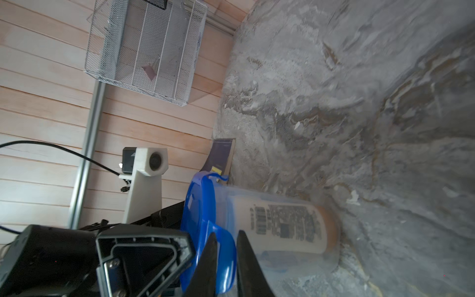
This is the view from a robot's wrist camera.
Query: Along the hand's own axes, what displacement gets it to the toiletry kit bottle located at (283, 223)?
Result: right 4.5 cm; down 2.6 cm; forward 3.4 cm
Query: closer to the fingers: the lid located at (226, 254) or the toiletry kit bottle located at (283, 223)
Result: lid
